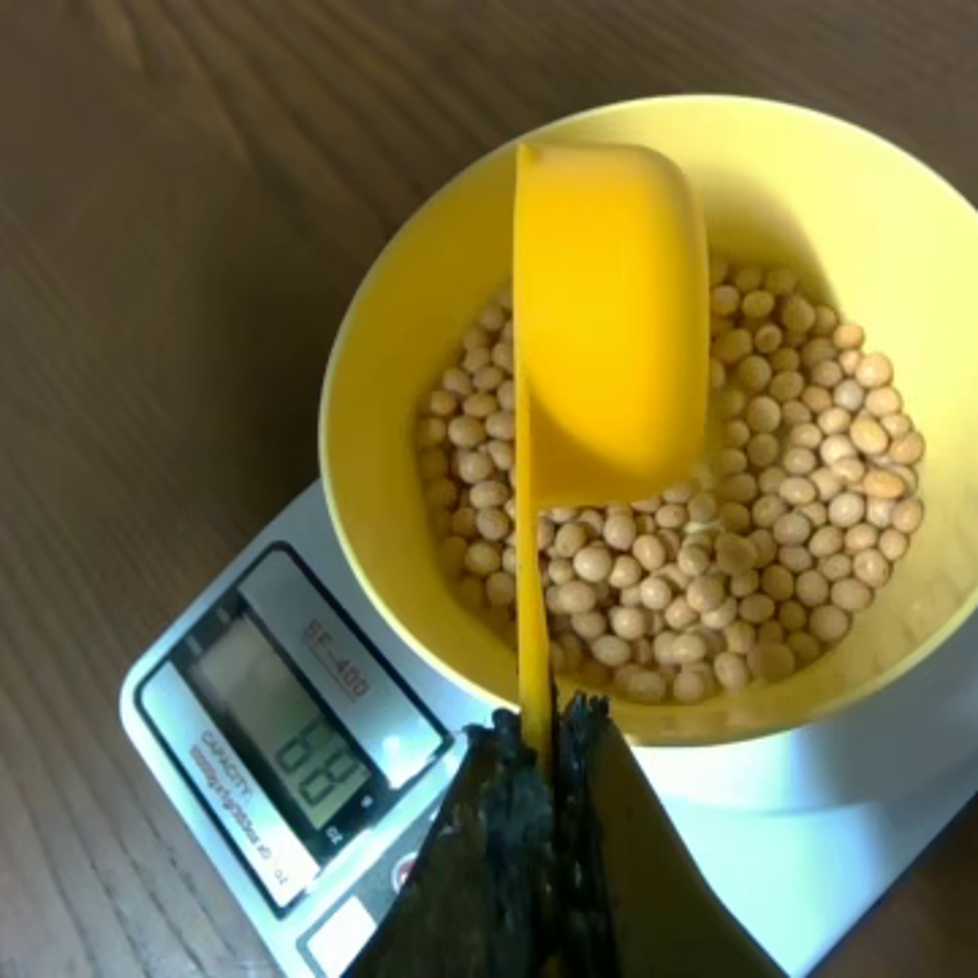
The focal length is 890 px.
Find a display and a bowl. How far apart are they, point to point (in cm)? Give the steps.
Display: pixel (321, 772), depth ≈ 19.8 cm
Bowl: pixel (829, 205), depth ≈ 16.8 cm
Gap across the image ≈ 15.7 cm
Depth gap = 19.8 − 16.8 = 3.0 cm
Total distance = √(gap across the image² + depth gap²) = √(15.7² + 3.0²) = 16.0 cm
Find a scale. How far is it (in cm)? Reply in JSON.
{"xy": [292, 718], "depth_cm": 20.4}
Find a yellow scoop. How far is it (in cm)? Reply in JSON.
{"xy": [612, 302], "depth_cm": 12.5}
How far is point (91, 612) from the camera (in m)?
0.245
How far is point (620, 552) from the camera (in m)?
0.172
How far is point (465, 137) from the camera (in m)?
0.281
